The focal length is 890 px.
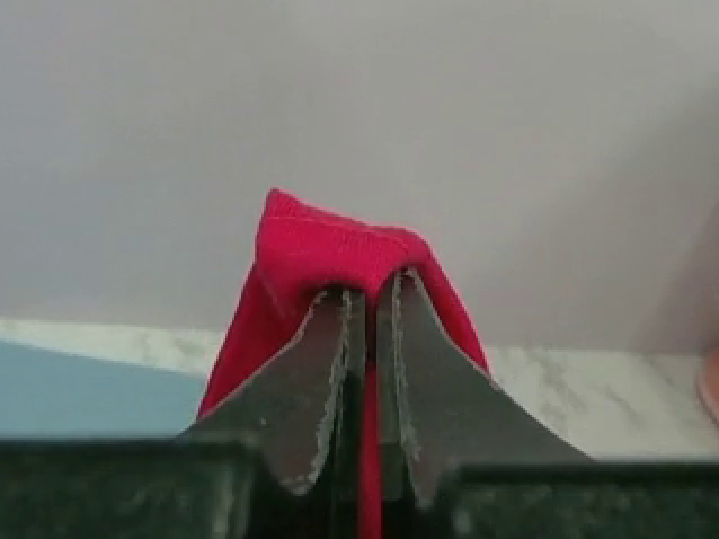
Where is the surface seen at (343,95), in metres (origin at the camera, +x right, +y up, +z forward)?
(-0.015, 0.166, 0.836)

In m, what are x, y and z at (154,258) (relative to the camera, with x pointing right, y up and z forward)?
(-0.213, 0.013, 0.931)

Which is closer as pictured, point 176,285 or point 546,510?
point 546,510

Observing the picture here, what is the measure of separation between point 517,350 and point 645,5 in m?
0.456

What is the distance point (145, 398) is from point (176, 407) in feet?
0.123

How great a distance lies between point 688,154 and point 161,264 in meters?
0.579

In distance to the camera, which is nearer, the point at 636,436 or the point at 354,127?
the point at 354,127

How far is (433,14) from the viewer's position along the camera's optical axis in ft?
2.601

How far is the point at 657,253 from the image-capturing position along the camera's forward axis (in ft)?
3.406

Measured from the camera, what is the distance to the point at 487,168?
917 millimetres

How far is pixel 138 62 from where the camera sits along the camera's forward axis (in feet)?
2.565

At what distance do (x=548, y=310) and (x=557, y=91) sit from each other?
30.7cm

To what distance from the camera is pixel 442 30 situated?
80.3 centimetres

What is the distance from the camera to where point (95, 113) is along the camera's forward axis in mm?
811

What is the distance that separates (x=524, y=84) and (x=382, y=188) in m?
0.180

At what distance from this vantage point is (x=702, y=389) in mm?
1099

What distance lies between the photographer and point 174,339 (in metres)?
0.985

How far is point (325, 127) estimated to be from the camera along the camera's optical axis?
85.6cm

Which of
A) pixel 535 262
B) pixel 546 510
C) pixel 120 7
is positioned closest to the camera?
pixel 546 510

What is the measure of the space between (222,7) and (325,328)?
0.700m

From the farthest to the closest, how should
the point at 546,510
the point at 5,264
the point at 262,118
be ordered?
the point at 5,264 → the point at 262,118 → the point at 546,510

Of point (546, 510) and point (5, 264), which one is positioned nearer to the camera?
point (546, 510)

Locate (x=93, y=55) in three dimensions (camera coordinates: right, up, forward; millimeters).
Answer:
(-236, 190, 772)
